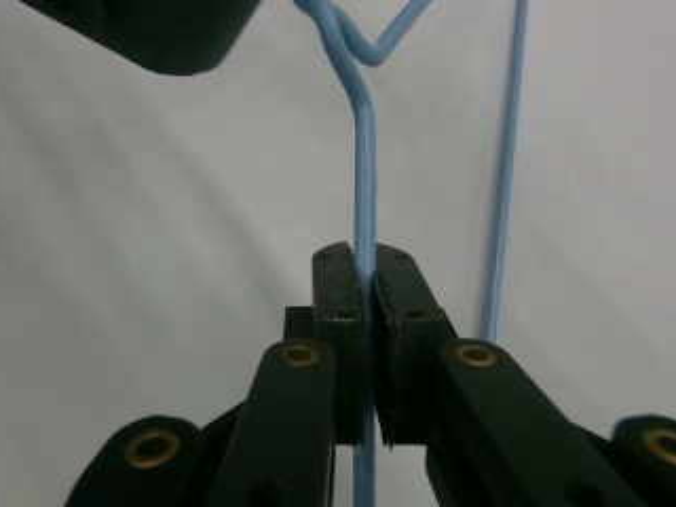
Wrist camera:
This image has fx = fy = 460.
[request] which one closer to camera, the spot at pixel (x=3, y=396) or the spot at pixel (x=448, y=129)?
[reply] the spot at pixel (x=3, y=396)
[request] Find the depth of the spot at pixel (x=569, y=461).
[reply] approx. 4.9 centimeters
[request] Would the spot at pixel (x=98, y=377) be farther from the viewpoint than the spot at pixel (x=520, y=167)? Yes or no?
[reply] no
